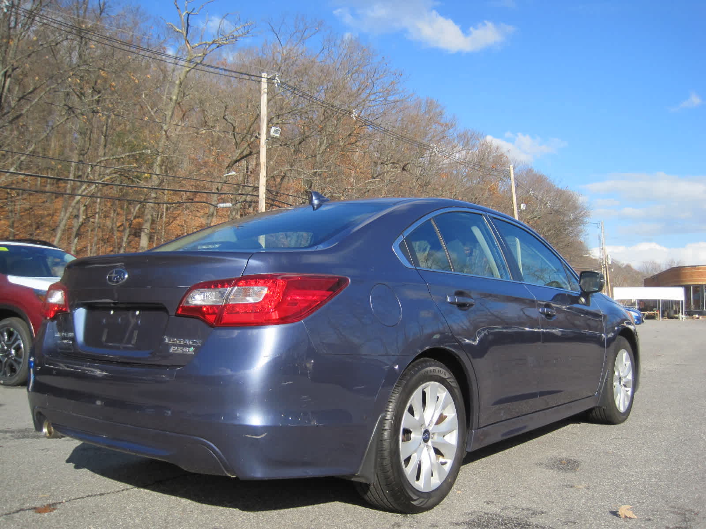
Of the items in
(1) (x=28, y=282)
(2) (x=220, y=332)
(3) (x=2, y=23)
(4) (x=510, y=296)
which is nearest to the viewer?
(2) (x=220, y=332)

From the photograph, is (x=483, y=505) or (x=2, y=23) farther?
(x=2, y=23)

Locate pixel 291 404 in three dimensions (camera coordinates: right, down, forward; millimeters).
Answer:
(-247, 566, 2592)

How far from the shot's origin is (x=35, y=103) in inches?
1048

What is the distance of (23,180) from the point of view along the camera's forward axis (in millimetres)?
30281

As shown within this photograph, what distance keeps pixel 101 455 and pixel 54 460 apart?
0.89ft

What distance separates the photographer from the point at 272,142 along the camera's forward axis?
34500 mm

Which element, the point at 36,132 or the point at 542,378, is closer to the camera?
the point at 542,378

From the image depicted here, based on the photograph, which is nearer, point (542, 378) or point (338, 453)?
point (338, 453)

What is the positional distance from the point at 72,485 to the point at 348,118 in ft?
115

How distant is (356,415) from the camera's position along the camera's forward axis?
2764mm

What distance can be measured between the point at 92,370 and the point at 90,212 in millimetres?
36251

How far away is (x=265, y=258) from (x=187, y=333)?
454 mm

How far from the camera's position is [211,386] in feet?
8.44

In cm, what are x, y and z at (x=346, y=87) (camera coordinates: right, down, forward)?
(-36, -1010, 3650)

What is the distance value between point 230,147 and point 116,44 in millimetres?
9111

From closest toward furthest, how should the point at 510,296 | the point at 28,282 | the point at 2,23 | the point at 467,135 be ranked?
1. the point at 510,296
2. the point at 28,282
3. the point at 2,23
4. the point at 467,135

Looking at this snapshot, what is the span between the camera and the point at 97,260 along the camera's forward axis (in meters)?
3.15

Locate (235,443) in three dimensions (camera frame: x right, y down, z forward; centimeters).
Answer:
(-47, 71, 254)

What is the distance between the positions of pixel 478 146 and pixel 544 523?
51983 millimetres

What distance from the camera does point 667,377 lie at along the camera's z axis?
8742mm

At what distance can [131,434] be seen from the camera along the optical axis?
2746 millimetres

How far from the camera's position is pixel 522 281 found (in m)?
4.26
